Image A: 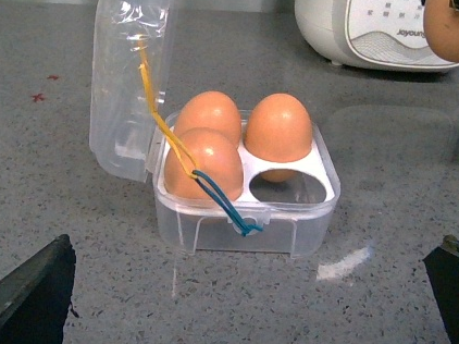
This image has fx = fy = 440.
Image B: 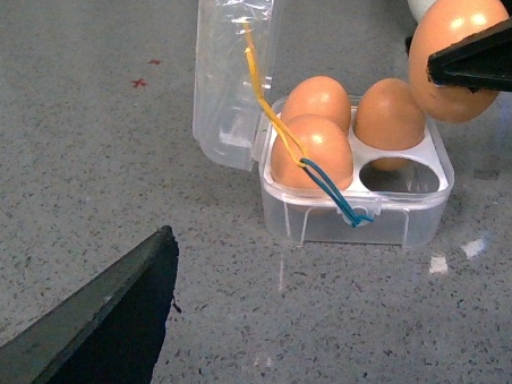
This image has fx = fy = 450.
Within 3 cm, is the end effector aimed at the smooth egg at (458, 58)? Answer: No.
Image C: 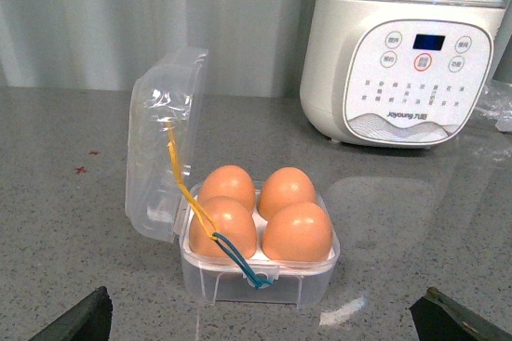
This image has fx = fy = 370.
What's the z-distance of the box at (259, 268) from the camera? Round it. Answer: ~21 cm.
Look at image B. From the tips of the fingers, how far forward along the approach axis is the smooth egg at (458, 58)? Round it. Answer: ~7 cm.
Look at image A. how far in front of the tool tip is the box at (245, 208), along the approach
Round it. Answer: ~10 cm.
